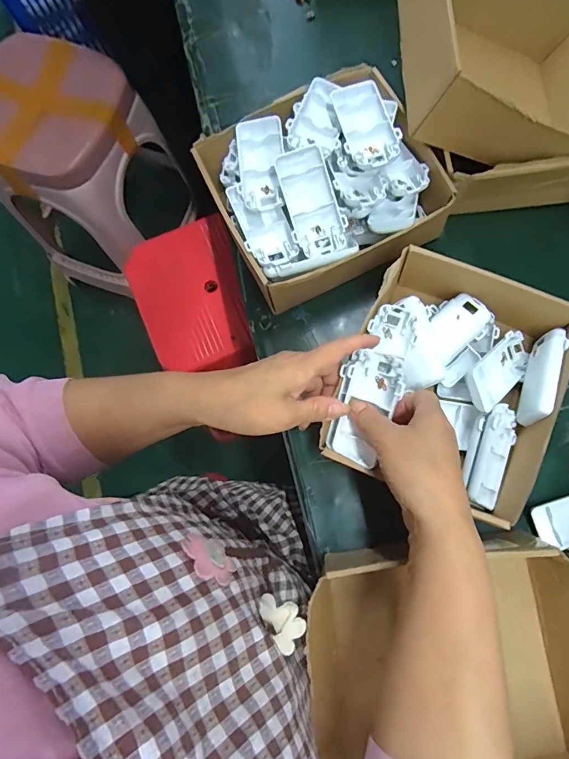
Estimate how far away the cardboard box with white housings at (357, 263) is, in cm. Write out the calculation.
Edge pixels: (238, 252), (430, 150)
Real size ~ 22.3 cm
Apparent size = sqrt((430 - 238)**2 + (252 - 150)**2) = 217 px
Focal length ~ 410 px
Distance from the camera = focal length * real size / apparent size = 410 * 22.3 / 217 = 42.1 cm
